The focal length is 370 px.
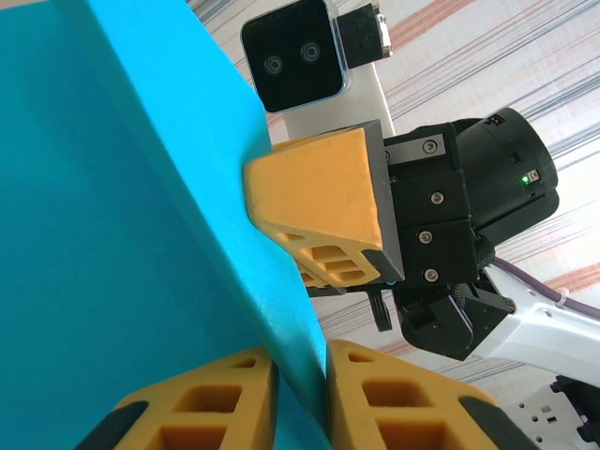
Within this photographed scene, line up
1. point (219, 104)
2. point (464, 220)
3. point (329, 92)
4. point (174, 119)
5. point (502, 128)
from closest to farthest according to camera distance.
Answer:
point (174, 119) → point (219, 104) → point (464, 220) → point (329, 92) → point (502, 128)

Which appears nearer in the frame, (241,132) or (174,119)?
(174,119)

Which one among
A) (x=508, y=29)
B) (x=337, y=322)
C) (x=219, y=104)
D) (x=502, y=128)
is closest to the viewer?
(x=219, y=104)

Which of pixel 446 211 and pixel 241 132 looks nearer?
pixel 241 132

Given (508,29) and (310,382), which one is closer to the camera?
(310,382)

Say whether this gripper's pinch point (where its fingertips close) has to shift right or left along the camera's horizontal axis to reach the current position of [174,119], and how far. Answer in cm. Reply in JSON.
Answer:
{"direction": "left", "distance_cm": 2.2}

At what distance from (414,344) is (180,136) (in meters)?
0.227

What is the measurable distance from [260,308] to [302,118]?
126 millimetres

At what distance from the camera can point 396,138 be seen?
161 millimetres

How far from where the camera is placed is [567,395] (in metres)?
0.360

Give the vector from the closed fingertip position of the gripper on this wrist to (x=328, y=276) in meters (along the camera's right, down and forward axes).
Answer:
(0.009, -0.018, 0.021)

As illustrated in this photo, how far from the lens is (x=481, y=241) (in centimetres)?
23.0

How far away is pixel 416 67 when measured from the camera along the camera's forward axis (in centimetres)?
60.7

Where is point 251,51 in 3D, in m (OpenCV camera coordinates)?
(-0.020, -0.078, 0.165)

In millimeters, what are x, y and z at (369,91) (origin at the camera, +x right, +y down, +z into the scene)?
(34, -60, 168)

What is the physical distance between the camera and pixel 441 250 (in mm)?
141

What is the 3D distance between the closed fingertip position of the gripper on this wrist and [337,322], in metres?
0.675

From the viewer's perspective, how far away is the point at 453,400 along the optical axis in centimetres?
6.2

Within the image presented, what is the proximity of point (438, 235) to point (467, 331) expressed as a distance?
0.119 metres

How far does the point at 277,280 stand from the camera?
8.7cm

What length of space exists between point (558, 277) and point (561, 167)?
189 millimetres

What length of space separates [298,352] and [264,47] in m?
0.135

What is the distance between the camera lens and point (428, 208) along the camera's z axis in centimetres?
14.5

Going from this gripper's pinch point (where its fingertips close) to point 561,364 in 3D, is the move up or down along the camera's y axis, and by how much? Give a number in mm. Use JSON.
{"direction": "down", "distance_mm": 79}

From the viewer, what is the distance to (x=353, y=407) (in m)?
0.061

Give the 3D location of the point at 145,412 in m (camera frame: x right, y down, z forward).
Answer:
(-0.025, 0.032, 0.060)

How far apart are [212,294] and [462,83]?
2.080ft
